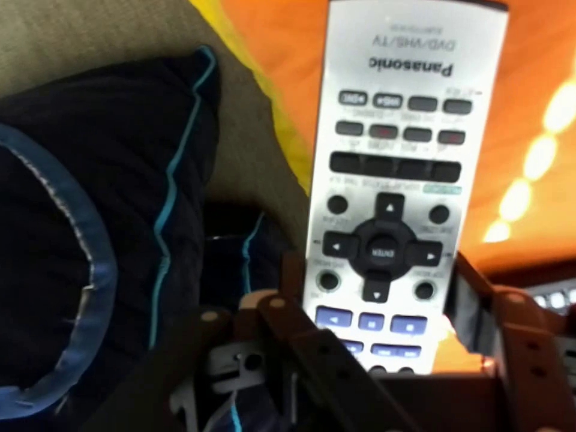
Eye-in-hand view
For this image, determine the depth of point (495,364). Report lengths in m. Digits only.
0.103

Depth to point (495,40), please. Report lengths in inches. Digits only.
4.7

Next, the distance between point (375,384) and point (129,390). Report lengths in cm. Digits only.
5.0

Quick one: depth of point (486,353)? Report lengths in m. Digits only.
0.127

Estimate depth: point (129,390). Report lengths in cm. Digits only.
9.0

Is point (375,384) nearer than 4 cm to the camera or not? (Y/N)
N

